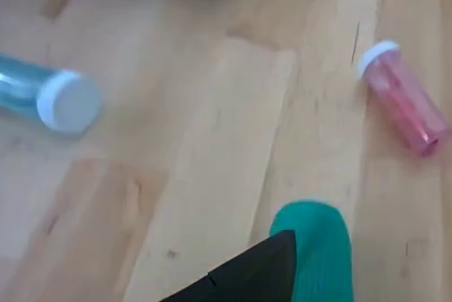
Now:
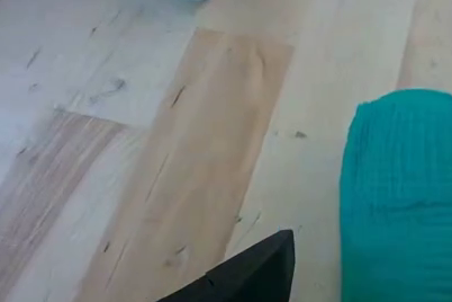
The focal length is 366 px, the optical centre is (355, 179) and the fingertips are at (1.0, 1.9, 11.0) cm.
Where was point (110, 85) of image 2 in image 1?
out of view
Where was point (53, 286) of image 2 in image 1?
out of view
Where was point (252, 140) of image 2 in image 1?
[126, 262]
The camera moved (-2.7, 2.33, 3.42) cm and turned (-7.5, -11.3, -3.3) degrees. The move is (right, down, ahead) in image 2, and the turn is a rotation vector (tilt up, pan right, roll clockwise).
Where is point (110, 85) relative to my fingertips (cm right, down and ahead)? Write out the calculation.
Same point in image 1: out of view, so can't triangulate
Depth by eye ≈ 14.2 cm
Right of the camera = (x - centre x) * depth / focal length = (110 - 355) * 14.2 / 366 = -9.5 cm
Down from the camera = (y - centre y) * depth / focal length = (85 - 179) * 14.2 / 366 = -3.6 cm
From the fingertips = (right, down, depth) - fingertips = (-9.5, -3.6, 14.2) - (1.0, 1.9, 11.0) = (-10.5, -5.5, 3.2) cm
If I closed now, would that point be between the fingertips? no
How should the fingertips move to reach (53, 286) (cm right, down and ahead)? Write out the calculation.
Same point in image 1: out of view, so can't triangulate
Depth by eye ≈ 11.7 cm
Right of the camera ≈ -9.8 cm
Down from the camera ≈ 3.5 cm
From the fingertips = (right, down, depth) - fingertips = (-9.8, 3.5, 11.7) - (1.0, 1.9, 11.0) = (-10.8, 1.6, 0.7) cm
If I closed now, would that point be between the fingertips? no
